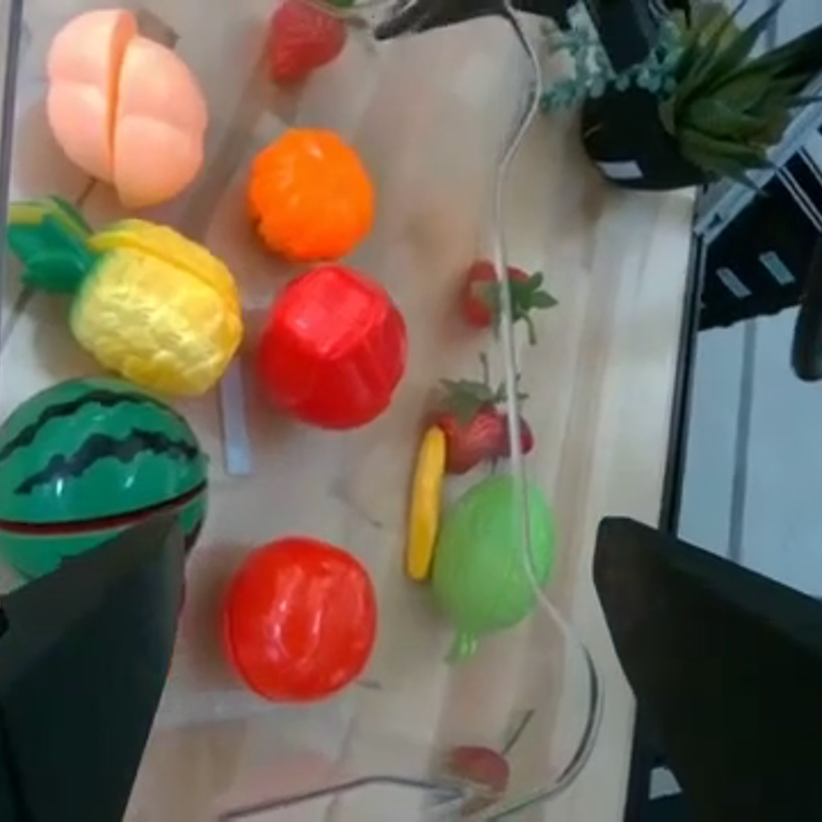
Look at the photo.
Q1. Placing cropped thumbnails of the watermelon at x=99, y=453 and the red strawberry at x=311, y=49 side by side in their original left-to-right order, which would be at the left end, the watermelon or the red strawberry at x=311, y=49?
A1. the watermelon

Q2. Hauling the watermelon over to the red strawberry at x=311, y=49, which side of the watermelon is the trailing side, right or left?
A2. left

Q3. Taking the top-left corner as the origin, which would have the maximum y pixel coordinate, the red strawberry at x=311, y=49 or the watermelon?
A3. the watermelon

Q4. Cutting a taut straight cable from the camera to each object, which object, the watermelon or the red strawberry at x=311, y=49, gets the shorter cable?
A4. the watermelon

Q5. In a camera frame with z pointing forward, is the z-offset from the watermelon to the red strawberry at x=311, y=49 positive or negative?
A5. positive

